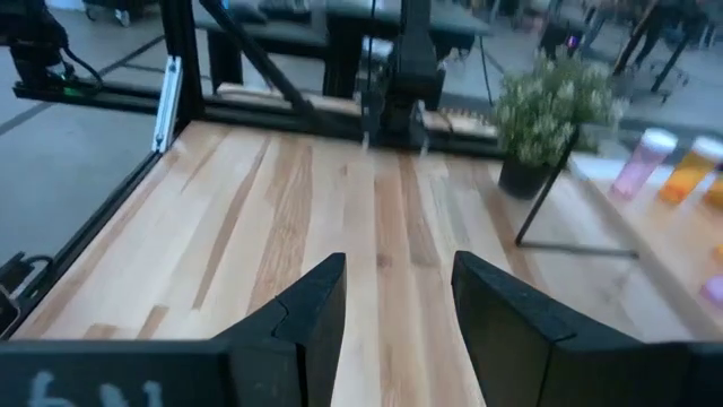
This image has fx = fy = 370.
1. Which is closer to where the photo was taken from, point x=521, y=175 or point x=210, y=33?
point x=521, y=175
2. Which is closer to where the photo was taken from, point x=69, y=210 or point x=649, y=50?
point x=69, y=210
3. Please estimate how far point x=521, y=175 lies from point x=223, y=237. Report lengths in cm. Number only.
44.5
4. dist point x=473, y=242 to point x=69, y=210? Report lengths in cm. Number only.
51.8
